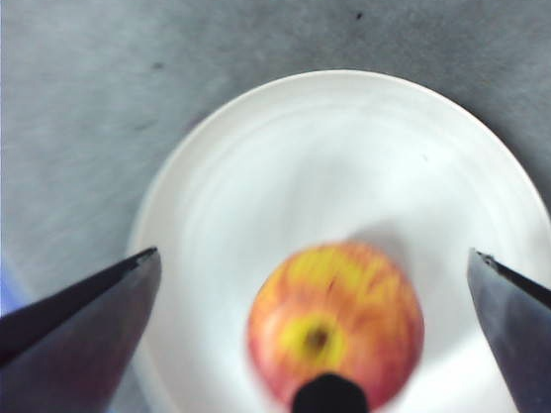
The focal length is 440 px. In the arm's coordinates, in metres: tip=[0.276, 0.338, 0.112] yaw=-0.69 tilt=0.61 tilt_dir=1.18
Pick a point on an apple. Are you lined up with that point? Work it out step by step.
Apple: at (337, 311)
Spot straight below the gripper: (339, 262)
Offset right in the image ≈ 0.001 m
Offset up in the image ≈ -0.016 m
Image right, in the arm's axes = (cos(yaw), sin(yaw)) = (cos(-0.69), sin(-0.69)) = (0.771, -0.637)
Image up, in the arm's axes = (-sin(yaw), cos(yaw)) = (0.637, 0.771)
Move = offset right × image right + offset up × image up = 0.001 × (0.771, -0.637) + (-0.016) × (0.637, 0.771) = (-0.009, -0.013) m
New position = tip + move = (0.276, 0.338) + (-0.009, -0.013) = (0.267, 0.325) m
Length of the move = √((-0.009)² + (-0.013)²) = 0.016 m
Lined up (within 0.02 m)? 0.016 < 0.02, so yes
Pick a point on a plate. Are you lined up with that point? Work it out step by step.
Plate: at (321, 155)
Spot straight below the gripper: (339, 262)
Offset right in the image ≈ -0.019 m
Offset up in the image ≈ 0.056 m
Image right, in the arm's axes = (cos(yaw), sin(yaw)) = (cos(-0.69), sin(-0.69)) = (0.771, -0.637)
Image up, in the arm's axes = (-sin(yaw), cos(yaw)) = (0.637, 0.771)
Move = offset right × image right + offset up × image up = -0.019 × (0.771, -0.637) + 0.056 × (0.637, 0.771) = (0.021, 0.055) m
New position = tip + move = (0.276, 0.338) + (0.021, 0.055) = (0.297, 0.393) m
Length of the move = √(0.021² + 0.055²) = 0.059 m
Lined up (within 0.02 m)? 0.059 ≥ 0.02, so no
